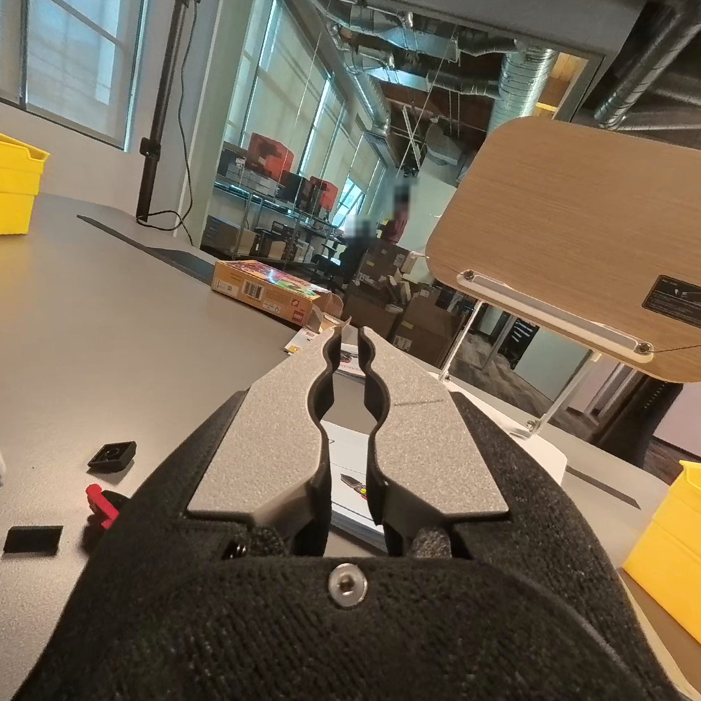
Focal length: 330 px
### Does the point at (413, 354) or the point at (359, 468) sit farther from the camera? Tell me briefly.
The point at (413, 354), it's more distant.

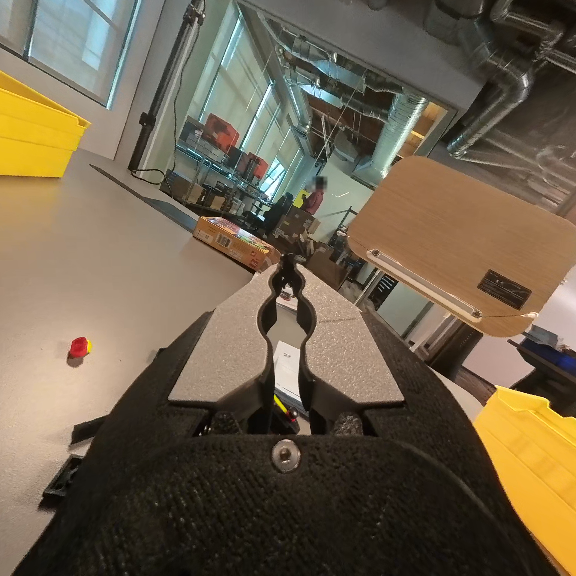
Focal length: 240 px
### Does the point at (47, 209) or the point at (520, 148) sit farther from the camera? Tell me briefly.
The point at (520, 148), it's more distant.

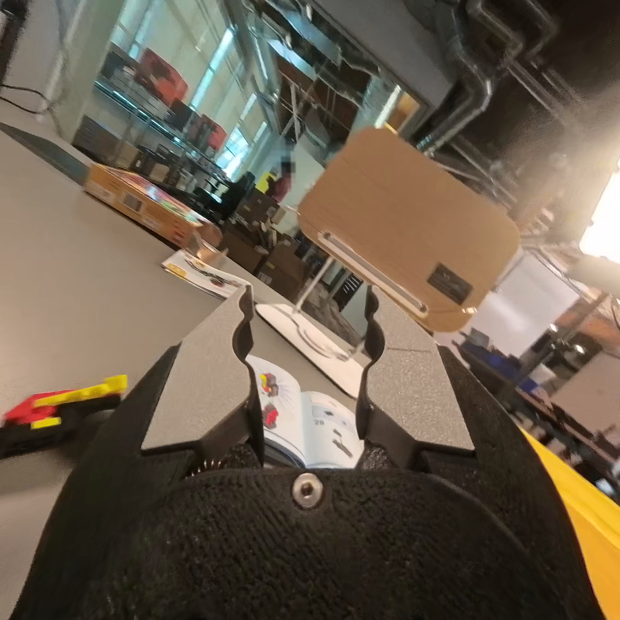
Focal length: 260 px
### Does the point at (544, 169) or the point at (486, 277) sit farther from the camera? Tell me briefly.
The point at (544, 169), it's more distant.

